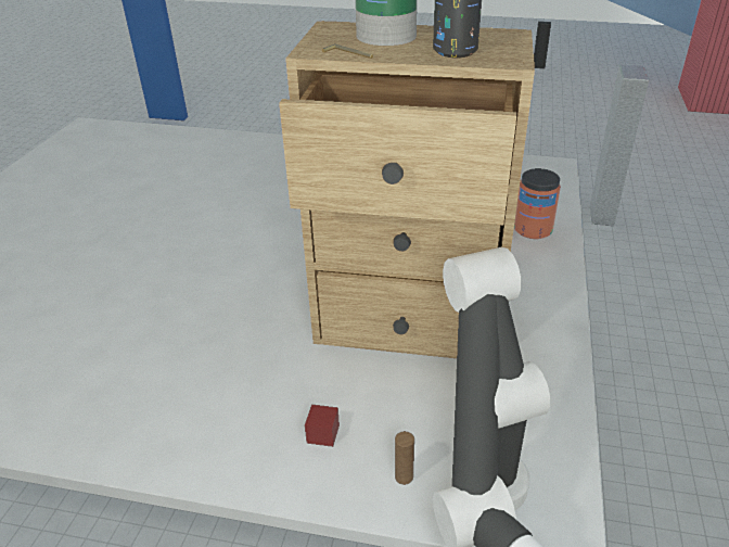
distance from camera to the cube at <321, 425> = 0.990 meters
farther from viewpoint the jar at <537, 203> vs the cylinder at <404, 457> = the jar
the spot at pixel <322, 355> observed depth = 1.174 meters
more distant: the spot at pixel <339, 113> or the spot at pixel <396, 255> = the spot at pixel <396, 255>
